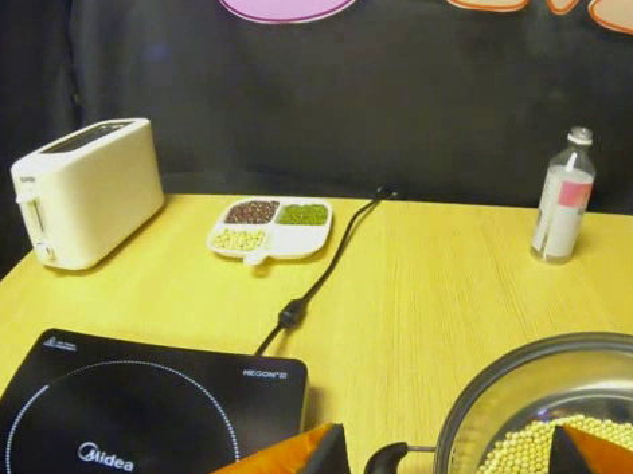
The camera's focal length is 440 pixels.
What's the straight distance from the spot at pixel (444, 148) over to the spot at pixel (628, 55) (centimetres)? Just the number.
32.6
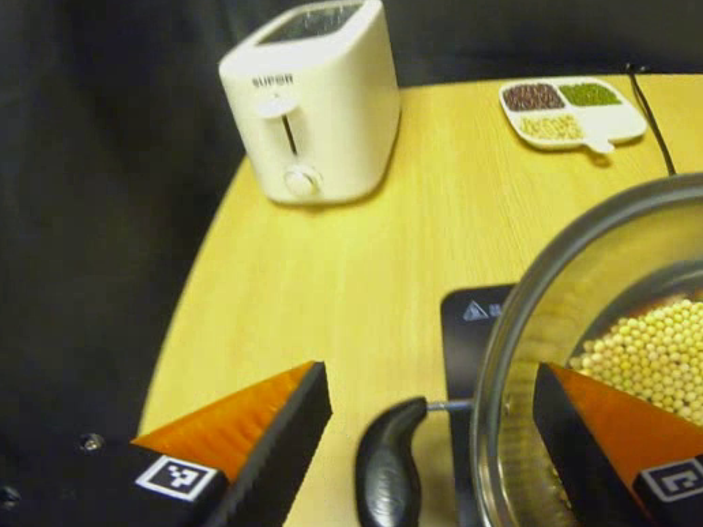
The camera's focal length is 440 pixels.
What's the straight distance from the spot at pixel (444, 10) over to the spot at pixel (651, 0) (centimetres)? Just the number.
31.2
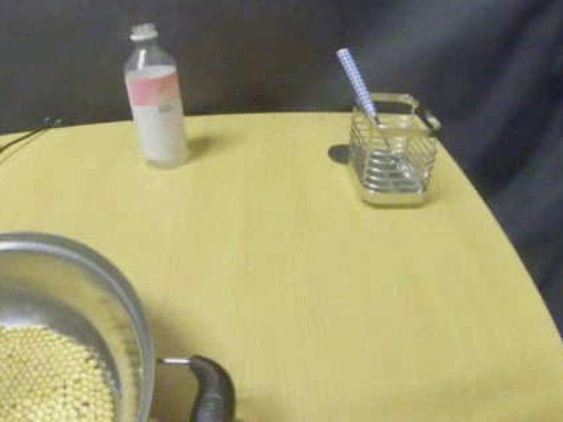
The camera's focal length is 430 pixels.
What's the straight distance from the spot at pixel (29, 294) over to the spot at pixel (397, 293) (centimetres)? Just the number.
29.1
